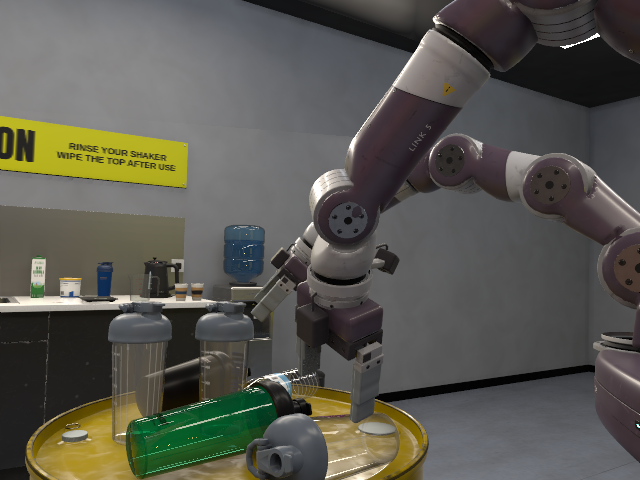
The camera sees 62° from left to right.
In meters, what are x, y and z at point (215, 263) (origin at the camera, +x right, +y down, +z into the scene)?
(-0.716, 0.161, 3.677)

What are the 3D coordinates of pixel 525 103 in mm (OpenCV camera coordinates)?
(2120, -1408, 5536)

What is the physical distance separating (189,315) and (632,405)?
2.684m

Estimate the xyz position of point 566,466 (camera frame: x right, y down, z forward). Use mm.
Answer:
(1431, 1315, 3115)

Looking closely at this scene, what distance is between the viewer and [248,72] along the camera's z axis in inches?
151.31

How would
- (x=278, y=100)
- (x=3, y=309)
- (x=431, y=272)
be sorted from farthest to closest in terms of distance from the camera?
(x=431, y=272)
(x=278, y=100)
(x=3, y=309)

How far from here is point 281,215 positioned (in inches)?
156.01

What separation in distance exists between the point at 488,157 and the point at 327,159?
3416mm

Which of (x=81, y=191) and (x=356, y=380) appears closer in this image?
(x=356, y=380)

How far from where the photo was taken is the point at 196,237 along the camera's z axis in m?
3.608

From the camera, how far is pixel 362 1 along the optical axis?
12.465 ft

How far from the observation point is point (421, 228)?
15.467 ft

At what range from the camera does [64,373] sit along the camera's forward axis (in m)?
2.629

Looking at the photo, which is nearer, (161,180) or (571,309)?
(161,180)

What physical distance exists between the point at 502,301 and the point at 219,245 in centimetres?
299.9

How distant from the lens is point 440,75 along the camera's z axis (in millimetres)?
462

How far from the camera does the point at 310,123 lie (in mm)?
4117

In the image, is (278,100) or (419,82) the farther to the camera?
(278,100)

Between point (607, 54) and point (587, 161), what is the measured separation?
175.0 centimetres

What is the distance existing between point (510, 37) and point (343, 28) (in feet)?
13.428

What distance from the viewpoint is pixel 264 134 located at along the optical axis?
390.2 cm

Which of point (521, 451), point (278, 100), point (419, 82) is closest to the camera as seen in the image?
point (419, 82)

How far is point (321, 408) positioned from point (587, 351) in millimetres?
5936
